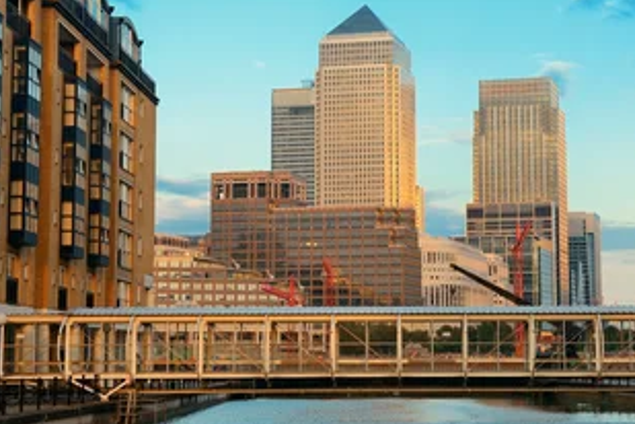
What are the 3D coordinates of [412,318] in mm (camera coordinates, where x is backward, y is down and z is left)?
(-73380, 5850, -5238)

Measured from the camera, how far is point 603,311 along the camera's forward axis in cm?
7261

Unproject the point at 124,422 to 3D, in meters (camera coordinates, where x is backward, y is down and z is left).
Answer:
(-75.45, 11.74, 10.73)

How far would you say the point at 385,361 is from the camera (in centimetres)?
7149

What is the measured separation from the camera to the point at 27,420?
5927 centimetres

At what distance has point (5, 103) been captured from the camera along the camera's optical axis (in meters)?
80.5

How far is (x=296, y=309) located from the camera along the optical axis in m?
74.1

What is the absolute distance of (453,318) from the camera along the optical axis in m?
74.3

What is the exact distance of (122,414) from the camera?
2998 inches

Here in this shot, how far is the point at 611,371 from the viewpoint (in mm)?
70316

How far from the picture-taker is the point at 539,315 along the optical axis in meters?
70.6
